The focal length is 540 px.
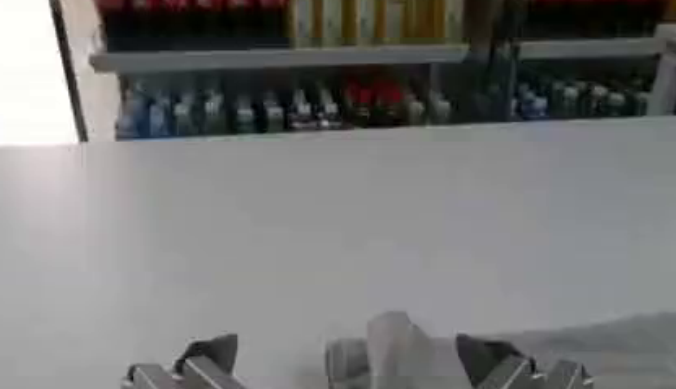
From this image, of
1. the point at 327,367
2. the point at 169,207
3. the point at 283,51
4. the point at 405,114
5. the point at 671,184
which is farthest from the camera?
the point at 405,114

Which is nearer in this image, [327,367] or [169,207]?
[327,367]

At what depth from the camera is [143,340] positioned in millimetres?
282

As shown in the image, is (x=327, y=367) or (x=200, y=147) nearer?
(x=327, y=367)

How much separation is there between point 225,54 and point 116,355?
1.046 meters

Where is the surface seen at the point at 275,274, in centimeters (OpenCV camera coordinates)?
(-4.0, 5.1, 34.0)

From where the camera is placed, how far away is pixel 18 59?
1805 millimetres

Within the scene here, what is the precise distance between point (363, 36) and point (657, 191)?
938 mm

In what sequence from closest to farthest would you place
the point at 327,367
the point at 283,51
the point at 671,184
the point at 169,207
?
the point at 327,367 < the point at 169,207 < the point at 671,184 < the point at 283,51

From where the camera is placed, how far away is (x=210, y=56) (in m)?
1.220

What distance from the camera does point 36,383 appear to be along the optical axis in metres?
0.252

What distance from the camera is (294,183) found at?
463 mm

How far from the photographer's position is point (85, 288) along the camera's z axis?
0.321m

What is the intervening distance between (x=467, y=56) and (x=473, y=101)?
0.113 m

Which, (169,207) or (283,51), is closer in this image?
(169,207)

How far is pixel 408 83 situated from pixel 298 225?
3.890 ft

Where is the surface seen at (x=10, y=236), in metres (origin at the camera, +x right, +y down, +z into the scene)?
(-0.236, 0.030, 0.374)

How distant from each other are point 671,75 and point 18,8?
6.246ft

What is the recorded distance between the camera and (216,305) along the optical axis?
1.023ft

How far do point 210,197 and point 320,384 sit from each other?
222 millimetres

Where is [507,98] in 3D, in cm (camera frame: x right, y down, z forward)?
(39.7, -22.4, 128.0)

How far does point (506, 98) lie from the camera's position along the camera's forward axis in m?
1.279

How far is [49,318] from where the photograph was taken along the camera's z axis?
296 mm
